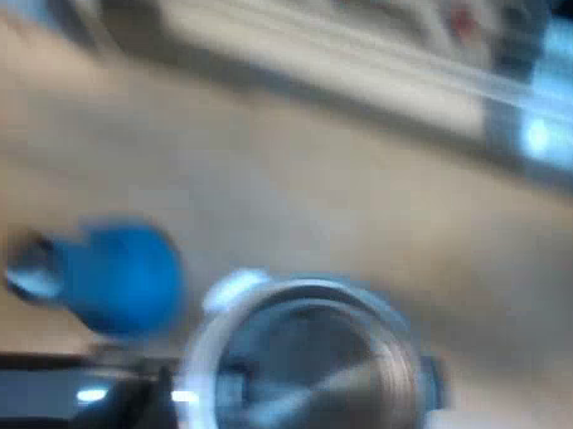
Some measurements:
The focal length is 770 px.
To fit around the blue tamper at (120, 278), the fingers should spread 5 centimeters.
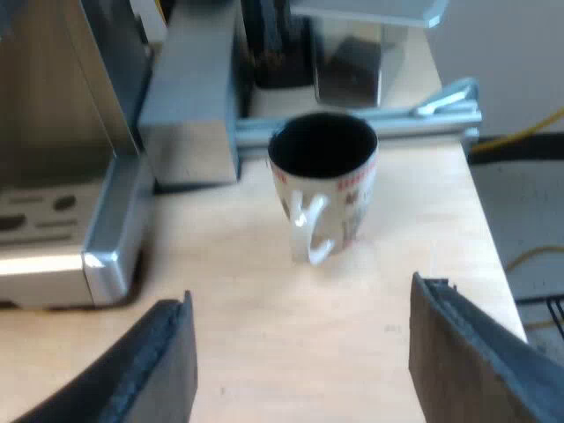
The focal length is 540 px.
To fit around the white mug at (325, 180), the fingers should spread 7 centimeters.
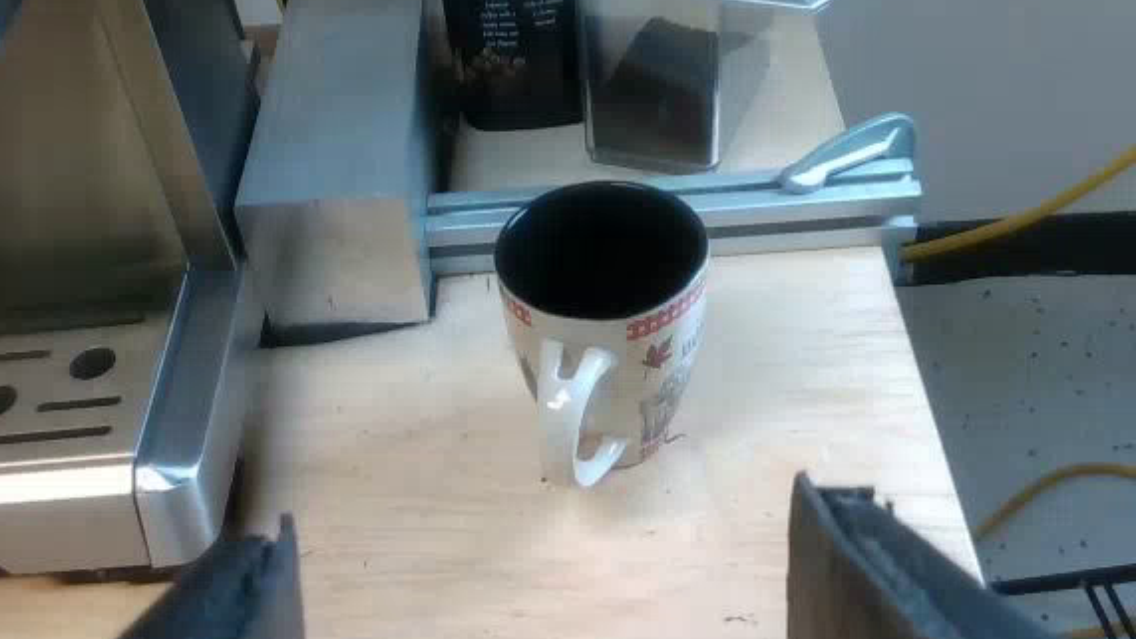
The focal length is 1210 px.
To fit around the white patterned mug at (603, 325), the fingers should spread 7 centimeters.
